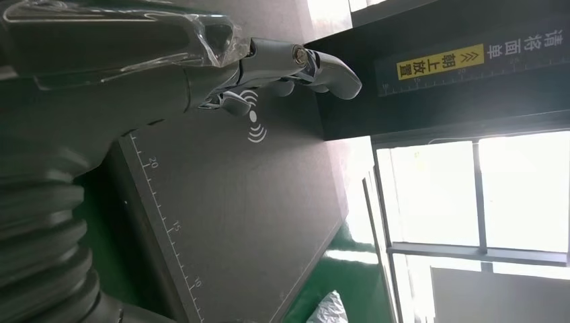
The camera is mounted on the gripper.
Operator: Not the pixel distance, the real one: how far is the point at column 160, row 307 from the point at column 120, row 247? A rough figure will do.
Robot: Looks like 2 inches.
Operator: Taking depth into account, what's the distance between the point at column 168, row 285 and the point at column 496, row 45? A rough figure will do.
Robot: Around 16 inches, point to point.
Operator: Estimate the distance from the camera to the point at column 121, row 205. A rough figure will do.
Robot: It's about 8 inches away.
